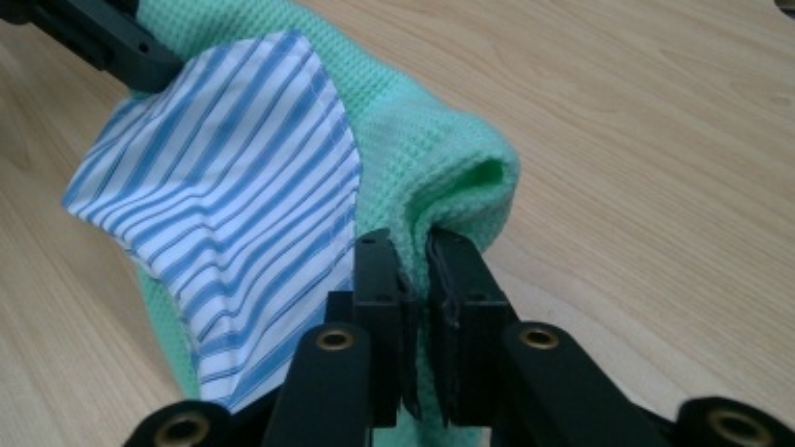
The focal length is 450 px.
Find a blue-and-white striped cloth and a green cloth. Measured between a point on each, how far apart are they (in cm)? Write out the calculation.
Blue-and-white striped cloth: at (216, 179), depth: about 16.0 cm
Green cloth: at (439, 161), depth: about 9.5 cm
Gap in the image plane: about 6.9 cm
Depth gap = 16.0 - 9.5 = 6.5 cm
Total distance = sqrt(gap in the image plane^2 + depth gap^2) = sqrt(6.9^2 + 6.5^2) = 9.5 cm
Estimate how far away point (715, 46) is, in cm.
25.3
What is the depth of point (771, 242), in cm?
18.7
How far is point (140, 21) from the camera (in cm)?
14.4
